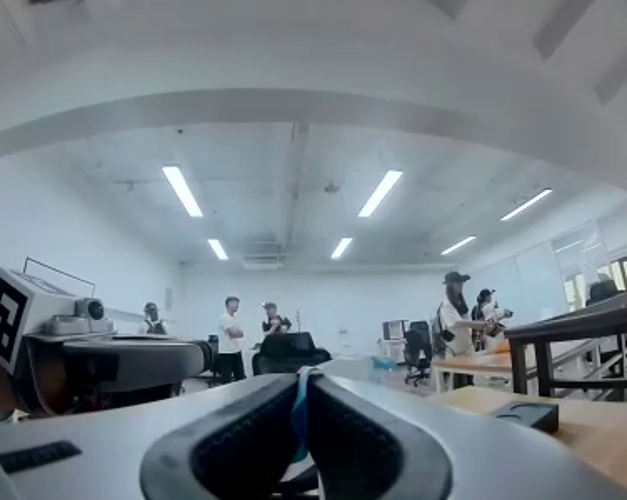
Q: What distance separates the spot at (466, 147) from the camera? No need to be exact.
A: It's about 364 centimetres away.
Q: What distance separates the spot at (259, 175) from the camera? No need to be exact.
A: It's about 390 centimetres away.
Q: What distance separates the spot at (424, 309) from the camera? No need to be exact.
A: It's about 675 centimetres away.
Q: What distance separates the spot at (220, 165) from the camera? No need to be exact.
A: It's about 356 centimetres away.
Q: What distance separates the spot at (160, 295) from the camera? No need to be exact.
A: It's about 539 centimetres away.
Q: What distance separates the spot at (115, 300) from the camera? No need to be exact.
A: It's about 378 centimetres away.
